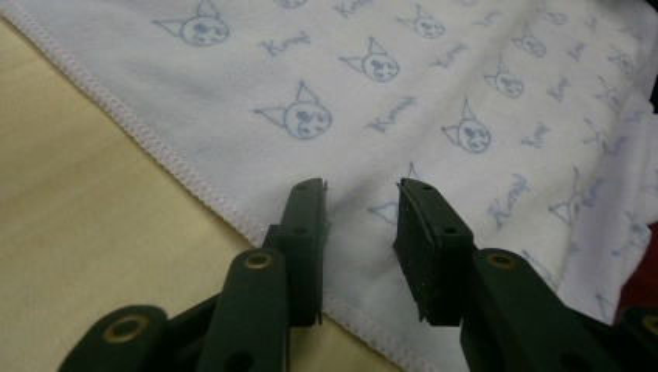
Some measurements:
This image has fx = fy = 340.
Estimate how far from the lens the stitched hem seen at (155, 146) is.

10.4 cm

Tell me how far into the scene the spot at (72, 161) sits, measured from the camera.

11.6 cm

In this picture, how far from the camera is the spot at (41, 188)?

11.0 cm

Which sits in front relative to the camera, the spot at (151, 270) or the spot at (592, 98)?

the spot at (151, 270)

